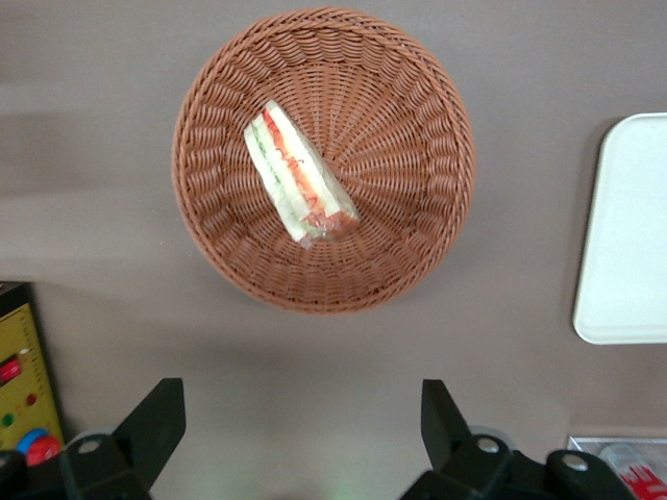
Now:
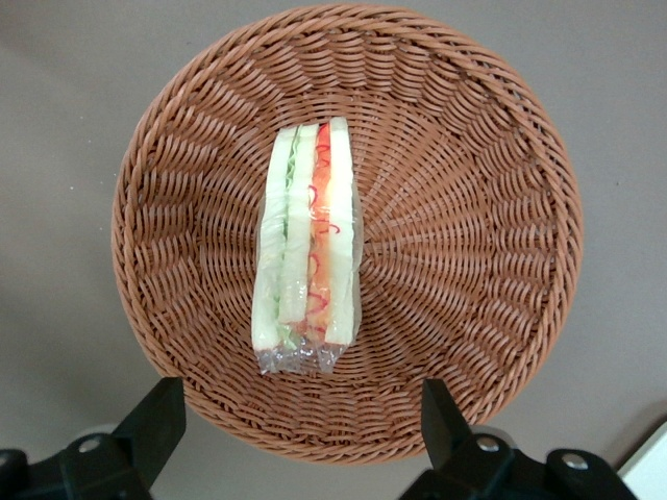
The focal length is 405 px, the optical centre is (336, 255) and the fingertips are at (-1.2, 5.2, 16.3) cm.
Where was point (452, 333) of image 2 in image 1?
[413, 209]
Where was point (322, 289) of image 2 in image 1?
[310, 192]
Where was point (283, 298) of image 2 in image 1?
[294, 209]
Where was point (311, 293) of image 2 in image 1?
[307, 199]
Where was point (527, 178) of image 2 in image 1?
[423, 88]
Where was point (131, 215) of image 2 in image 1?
[201, 229]
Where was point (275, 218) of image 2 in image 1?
[269, 177]
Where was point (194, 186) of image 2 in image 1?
[222, 195]
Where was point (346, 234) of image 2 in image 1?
[308, 160]
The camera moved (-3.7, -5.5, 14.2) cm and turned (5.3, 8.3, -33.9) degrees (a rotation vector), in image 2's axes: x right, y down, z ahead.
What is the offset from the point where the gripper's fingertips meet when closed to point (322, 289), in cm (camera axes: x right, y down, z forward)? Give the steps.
In image 1: (310, 192)
Lens distortion: small
With the camera's turn undone = (310, 192) rotated by (-5.3, -8.3, 33.9) degrees = (283, 207)
Shift in y = 207 - 289 = -82 px
Pixels from centre = 207 - 255 = -48 px
Depth = (focal length * move down - pixels from centre * move ahead) / shift = (405 * (-5.5) - (-48) * 14.2) / (-82) = (-2227.5 - (-681.6)) / (-82) = -1545.9 / (-82) = 18.9 cm
Right of the camera = (x - centre x) * depth / focal length = (322 - 336) * 18.9 / 405 = -0.7 cm
Down from the camera = (y - centre y) * depth / focal length = (289 - 255) * 18.9 / 405 = 1.6 cm
Offset = (right, down, depth) - fingertips = (-0.7, 1.6, 18.9) - (-1.2, 5.2, 16.3) = (0.5, -3.6, 2.6) cm
Would closing now pinch that exact spot? no
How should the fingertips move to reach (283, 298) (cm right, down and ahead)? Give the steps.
In image 1: (294, 209)
Lens distortion: small
With the camera's turn undone = (294, 209) rotated by (-5.3, -8.3, 33.9) degrees = (260, 211)
Shift in y = 211 - 298 = -87 px
Pixels from centre = 211 - 255 = -44 px
Depth = (focal length * move down - pixels from centre * move ahead) / shift = (405 * (-5.5) - (-44) * 14.2) / (-87) = (-2227.5 - (-624.8)) / (-87) = -1602.7 / (-87) = 18.4 cm
Right of the camera = (x - centre x) * depth / focal length = (283 - 336) * 18.4 / 405 = -2.4 cm
Down from the camera = (y - centre y) * depth / focal length = (298 - 255) * 18.4 / 405 = 2.0 cm
Offset = (right, down, depth) - fingertips = (-2.4, 2.0, 18.4) - (-1.2, 5.2, 16.3) = (-1.2, -3.2, 2.1) cm
Would closing now pinch that exact spot? no
